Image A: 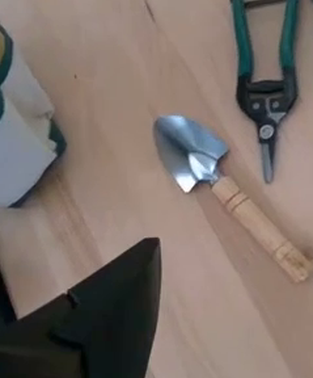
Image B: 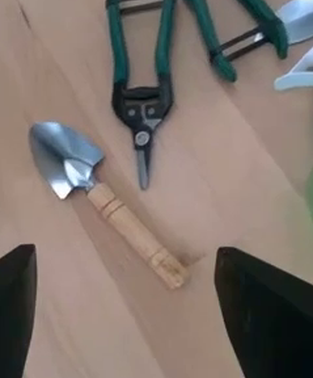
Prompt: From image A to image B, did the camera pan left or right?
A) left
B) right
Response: B

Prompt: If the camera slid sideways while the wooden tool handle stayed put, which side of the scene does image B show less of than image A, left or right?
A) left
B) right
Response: A

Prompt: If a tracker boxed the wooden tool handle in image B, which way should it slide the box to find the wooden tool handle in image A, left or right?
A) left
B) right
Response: B

